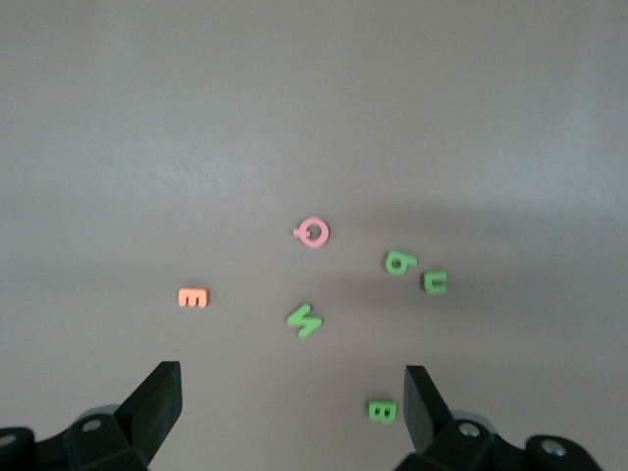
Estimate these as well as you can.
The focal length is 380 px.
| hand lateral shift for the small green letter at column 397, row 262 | Right: 10.2 cm. |
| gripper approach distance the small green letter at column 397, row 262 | 27.3 cm. |
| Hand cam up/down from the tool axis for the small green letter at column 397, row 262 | Up. |
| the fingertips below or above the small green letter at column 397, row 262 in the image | Below. |
